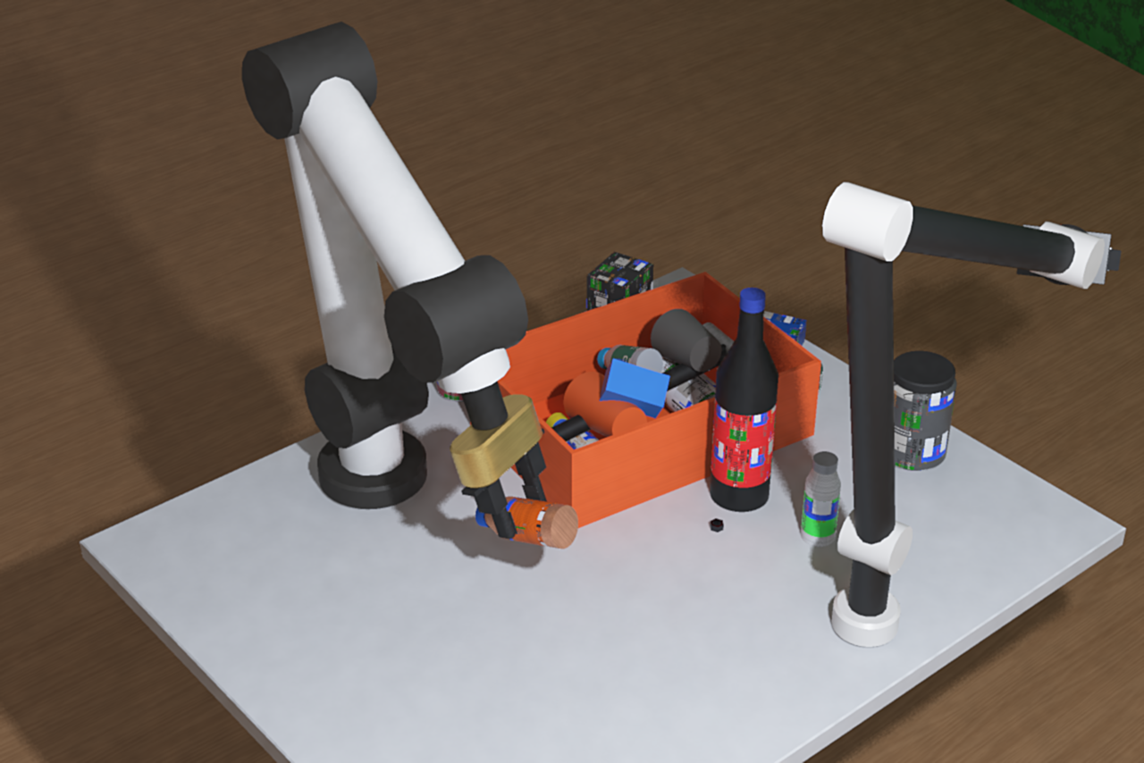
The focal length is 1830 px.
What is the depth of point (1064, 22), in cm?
503.6
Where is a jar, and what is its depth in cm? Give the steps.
Location: (922, 408)
Edges: (925, 351), (925, 469)
Span in the image = 469 - 351 = 118 px
True span ≈ 15.3 cm
Depth = focal length * true span / span in the image = 1830 * 15.3 / 118 = 237.3 cm
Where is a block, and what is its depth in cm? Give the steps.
Location: (635, 387)
Edges: (604, 379), (664, 397)
Span in the image = sqrt((664 - 604)^2 + (397 - 379)^2) = 63 px
True span ≈ 7.9 cm
Depth = focal length * true span / span in the image = 1830 * 7.9 / 63 = 229.5 cm
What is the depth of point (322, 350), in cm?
376.2
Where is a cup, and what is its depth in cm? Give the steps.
Location: (685, 340)
Edges: (670, 359), (702, 325)
Span in the image = sqrt((702 - 670)^2 + (359 - 325)^2) = 47 px
True span ≈ 6.1 cm
Depth = focal length * true span / span in the image = 1830 * 6.1 / 47 = 237.5 cm
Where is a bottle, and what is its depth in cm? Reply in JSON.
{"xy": [538, 522], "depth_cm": 206.0}
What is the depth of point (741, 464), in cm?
226.7
